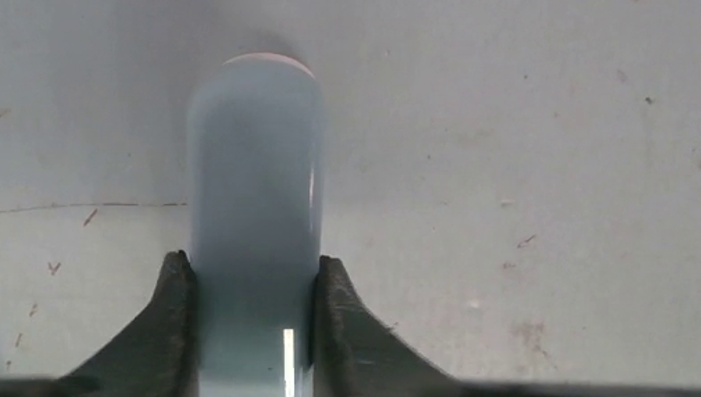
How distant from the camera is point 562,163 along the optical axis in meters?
0.181

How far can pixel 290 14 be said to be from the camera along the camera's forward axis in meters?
0.160

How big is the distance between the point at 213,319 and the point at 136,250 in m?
0.055

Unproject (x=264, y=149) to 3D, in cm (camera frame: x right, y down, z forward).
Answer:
(-1.7, -1.0, 11.4)

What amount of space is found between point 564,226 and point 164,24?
129 millimetres

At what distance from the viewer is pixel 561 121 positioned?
0.584 feet

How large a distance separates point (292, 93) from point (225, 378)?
0.214 ft

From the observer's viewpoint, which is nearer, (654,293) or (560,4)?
(560,4)

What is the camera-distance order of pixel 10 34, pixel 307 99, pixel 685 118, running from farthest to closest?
pixel 685 118 → pixel 10 34 → pixel 307 99

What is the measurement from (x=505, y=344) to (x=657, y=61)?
0.303 ft

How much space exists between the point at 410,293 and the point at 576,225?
5.3 cm

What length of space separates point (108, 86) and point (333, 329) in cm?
10.1

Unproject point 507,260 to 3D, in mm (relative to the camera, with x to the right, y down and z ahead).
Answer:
(46, 18, 185)

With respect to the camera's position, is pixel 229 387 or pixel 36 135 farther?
pixel 36 135

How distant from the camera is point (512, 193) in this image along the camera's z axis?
181mm

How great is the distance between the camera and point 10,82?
153 millimetres

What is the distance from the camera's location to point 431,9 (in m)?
0.166

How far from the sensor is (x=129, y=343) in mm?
87

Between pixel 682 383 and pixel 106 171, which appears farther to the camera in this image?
pixel 682 383

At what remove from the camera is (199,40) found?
15.8cm

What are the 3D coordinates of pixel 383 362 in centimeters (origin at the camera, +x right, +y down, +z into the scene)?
(0.4, 2.3, 8.4)

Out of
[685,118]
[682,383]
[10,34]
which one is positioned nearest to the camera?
[10,34]

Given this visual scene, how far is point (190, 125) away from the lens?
114 millimetres
